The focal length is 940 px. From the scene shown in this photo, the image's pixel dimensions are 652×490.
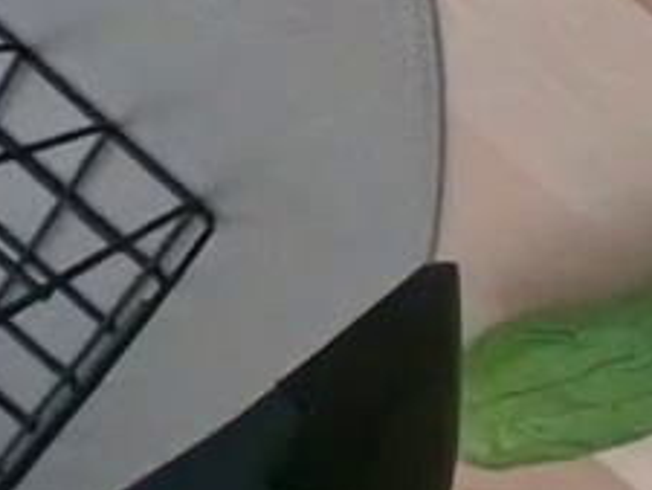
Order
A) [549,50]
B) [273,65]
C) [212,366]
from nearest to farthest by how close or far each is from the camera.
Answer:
[549,50] → [273,65] → [212,366]

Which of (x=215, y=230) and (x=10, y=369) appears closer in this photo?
(x=215, y=230)

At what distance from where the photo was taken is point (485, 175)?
21.5 centimetres

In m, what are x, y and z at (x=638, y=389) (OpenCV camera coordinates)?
(0.060, 0.028, 0.174)

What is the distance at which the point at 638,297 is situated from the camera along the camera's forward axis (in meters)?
0.181

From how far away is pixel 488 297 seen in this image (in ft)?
0.744

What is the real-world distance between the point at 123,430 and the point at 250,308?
0.066 metres

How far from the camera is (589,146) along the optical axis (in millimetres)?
201

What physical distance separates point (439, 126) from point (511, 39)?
27 mm

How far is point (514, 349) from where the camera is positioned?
189mm

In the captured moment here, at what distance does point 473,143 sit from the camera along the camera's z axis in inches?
8.38

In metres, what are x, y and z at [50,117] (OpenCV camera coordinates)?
(-0.068, -0.033, 0.250)

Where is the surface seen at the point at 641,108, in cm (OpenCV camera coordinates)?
(6.9, -3.0, 19.2)

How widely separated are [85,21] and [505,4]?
0.343ft

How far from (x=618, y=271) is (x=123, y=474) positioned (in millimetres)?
168

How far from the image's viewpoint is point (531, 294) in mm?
221

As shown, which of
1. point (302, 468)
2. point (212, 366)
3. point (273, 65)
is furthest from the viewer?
point (212, 366)

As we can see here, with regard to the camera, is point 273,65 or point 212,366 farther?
point 212,366

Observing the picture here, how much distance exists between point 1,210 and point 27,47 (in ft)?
0.156

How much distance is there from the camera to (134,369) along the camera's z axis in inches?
11.13

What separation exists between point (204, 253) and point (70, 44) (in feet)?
0.203

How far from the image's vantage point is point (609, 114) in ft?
0.643
